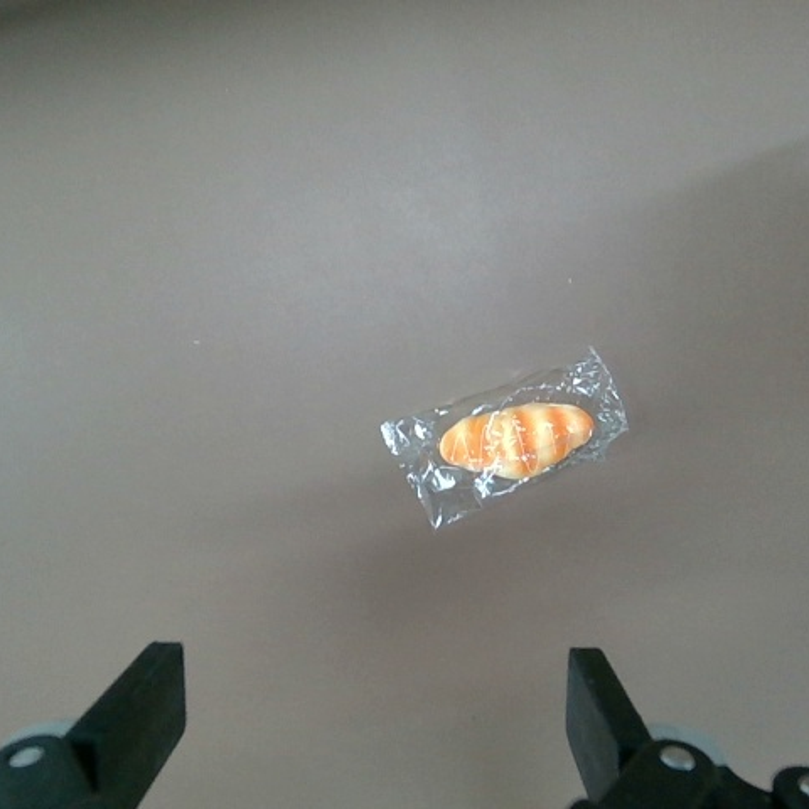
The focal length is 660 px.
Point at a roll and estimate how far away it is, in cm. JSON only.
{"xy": [516, 435], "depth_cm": 55.7}
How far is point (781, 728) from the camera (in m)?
0.593
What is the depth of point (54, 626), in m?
0.595
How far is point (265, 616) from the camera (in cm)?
59.1
